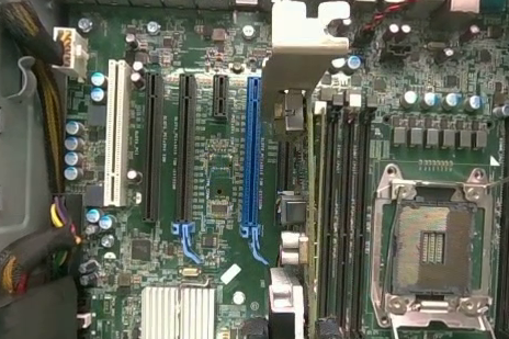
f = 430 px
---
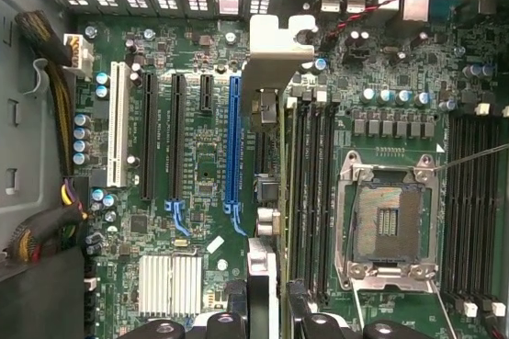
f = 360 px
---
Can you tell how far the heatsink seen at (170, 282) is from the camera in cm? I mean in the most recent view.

26.1 centimeters or so.

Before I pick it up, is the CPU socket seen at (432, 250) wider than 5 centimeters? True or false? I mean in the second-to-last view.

true

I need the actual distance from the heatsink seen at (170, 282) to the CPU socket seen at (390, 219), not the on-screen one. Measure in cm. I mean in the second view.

roughly 16.8 centimeters

